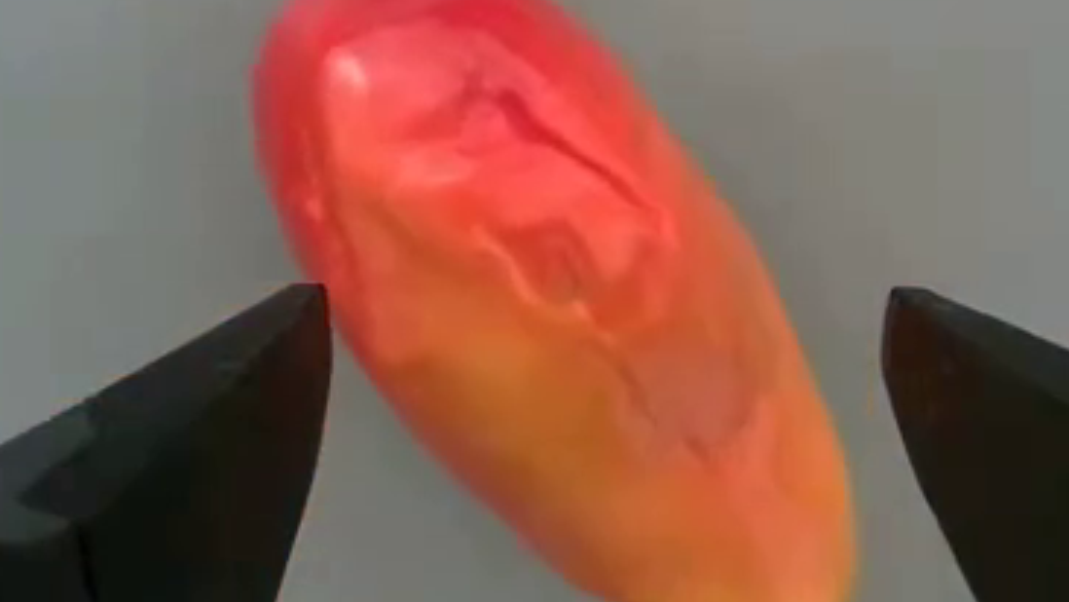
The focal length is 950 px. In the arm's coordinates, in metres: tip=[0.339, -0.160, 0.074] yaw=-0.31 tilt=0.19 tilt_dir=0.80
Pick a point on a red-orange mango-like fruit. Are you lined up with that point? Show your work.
Red-orange mango-like fruit: at (547, 299)
Going straight down, the gripper lands at: (591, 280)
Offset right in the picture ≈ -0.006 m
Offset up in the picture ≈ -0.003 m
Picture right, in the arm's axes = (cos(yaw), sin(yaw)) = (cos(-0.31), sin(-0.31)) = (0.952, -0.305)
Picture up, in the arm's axes = (-sin(yaw), cos(yaw)) = (0.305, 0.952)
Move = offset right × picture right + offset up × picture up = -0.006 × (0.952, -0.305) + (-0.003) × (0.305, 0.952) = (-0.007, -0.001) m
Target = tip + move = (0.339, -0.160) + (-0.007, -0.001) = (0.332, -0.161) m
Length of the move = √((-0.007)² + (-0.001)²) = 0.007 m
Lined up (within 0.02 m)? 0.007 < 0.02, so yes
